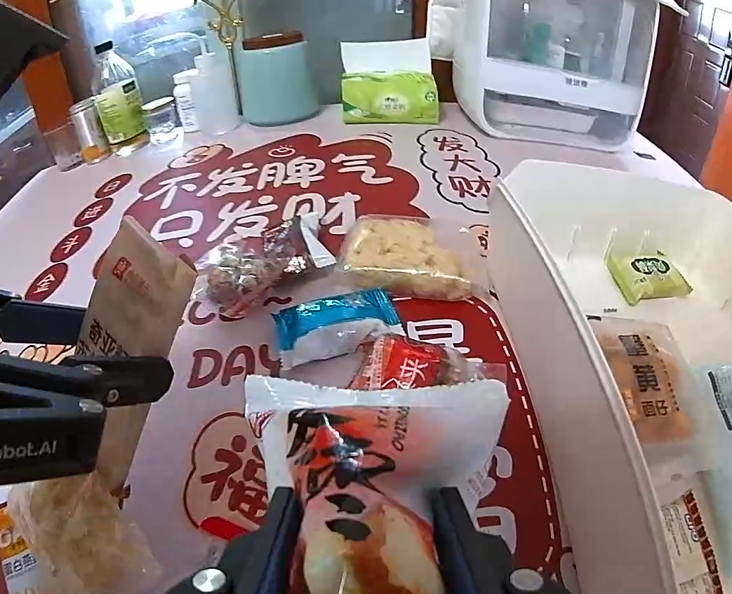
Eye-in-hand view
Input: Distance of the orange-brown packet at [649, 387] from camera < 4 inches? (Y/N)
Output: N
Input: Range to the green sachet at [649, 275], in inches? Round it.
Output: 12 inches
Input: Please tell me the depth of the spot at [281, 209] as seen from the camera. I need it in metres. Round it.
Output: 0.40 metres
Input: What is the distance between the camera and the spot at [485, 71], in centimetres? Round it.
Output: 46 centimetres
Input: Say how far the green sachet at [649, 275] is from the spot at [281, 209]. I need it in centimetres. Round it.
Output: 33 centimetres
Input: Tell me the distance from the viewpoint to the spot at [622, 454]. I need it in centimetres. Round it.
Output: 13 centimetres
